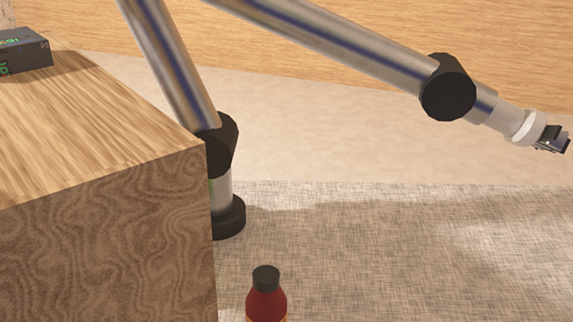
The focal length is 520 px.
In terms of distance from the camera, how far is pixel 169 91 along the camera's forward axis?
0.702 m

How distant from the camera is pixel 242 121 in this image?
9.418 feet

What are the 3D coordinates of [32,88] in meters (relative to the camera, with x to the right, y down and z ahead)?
(-0.254, -0.072, 0.517)

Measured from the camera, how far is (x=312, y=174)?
2.397 metres

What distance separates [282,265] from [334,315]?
11.7 cm

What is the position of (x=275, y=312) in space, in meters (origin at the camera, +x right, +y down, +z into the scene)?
(-0.012, 0.164, 0.561)

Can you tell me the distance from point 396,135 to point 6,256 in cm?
252.7

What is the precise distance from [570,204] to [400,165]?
1576 mm

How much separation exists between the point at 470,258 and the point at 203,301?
0.454 meters

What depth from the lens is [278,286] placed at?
0.560 meters

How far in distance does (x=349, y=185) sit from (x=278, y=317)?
423 millimetres

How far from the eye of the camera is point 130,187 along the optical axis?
0.397m

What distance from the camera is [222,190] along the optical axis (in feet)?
2.577

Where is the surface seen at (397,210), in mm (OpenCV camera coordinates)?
(190, 85, 885)

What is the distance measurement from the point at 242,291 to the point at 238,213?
0.139 m

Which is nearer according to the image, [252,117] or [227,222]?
[227,222]

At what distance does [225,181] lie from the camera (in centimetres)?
78.3

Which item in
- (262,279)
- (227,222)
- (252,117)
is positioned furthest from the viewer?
(252,117)

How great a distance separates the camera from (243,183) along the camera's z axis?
95.1 centimetres

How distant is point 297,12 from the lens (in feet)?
2.150

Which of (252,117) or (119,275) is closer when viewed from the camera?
(119,275)

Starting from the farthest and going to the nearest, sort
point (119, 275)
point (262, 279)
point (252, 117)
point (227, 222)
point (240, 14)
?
point (252, 117) → point (227, 222) → point (240, 14) → point (262, 279) → point (119, 275)

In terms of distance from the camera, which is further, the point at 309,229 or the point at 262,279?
the point at 309,229
